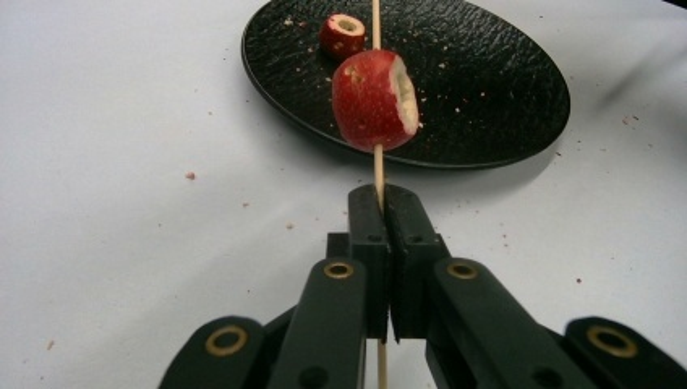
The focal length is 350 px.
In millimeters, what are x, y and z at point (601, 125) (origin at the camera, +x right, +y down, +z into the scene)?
(178, -48, 241)

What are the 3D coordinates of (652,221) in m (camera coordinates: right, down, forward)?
(0.168, 0.014, 0.190)

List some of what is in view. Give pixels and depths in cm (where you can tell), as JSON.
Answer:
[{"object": "thin wooden skewer", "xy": [376, 166]}, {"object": "black round plate", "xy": [486, 89], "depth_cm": 23.1}]

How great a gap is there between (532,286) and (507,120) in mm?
100

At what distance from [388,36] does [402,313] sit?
0.782 feet

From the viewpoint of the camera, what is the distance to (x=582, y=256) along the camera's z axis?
170mm

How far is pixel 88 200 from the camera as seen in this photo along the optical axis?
0.515ft

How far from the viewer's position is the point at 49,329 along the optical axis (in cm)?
12.3

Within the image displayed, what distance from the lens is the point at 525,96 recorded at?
0.225 m

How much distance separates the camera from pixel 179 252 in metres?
0.147

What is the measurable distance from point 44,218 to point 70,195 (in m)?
0.014

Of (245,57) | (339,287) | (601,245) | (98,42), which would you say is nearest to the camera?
(339,287)

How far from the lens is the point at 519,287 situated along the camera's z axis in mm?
155

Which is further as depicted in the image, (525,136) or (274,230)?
(525,136)

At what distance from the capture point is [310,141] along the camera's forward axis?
0.645ft

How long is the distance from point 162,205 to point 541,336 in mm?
157

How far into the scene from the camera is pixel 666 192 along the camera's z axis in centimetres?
20.6

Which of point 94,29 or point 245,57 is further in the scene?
point 94,29
